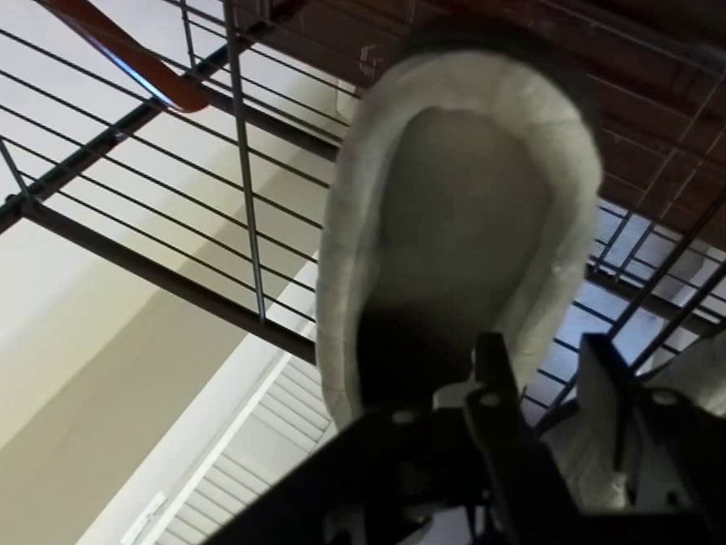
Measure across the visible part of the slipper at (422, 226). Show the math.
Real span ~ 7.5 cm
Endpoints: (326, 212), (588, 250)
Apparent span = sqrt((588 - 326)**2 + (250 - 212)**2) = 265 px
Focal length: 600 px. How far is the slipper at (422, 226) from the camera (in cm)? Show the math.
Distance from the camera = focal length * real span / apparent span = 600 * 7.5 / 265 = 17.0 cm
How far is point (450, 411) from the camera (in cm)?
13.2
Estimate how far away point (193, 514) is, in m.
1.336
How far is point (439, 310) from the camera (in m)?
0.204
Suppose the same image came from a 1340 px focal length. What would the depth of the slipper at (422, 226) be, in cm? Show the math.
Distance from the camera = focal length * real span / apparent span = 1340 * 7.5 / 265 = 37.9 cm
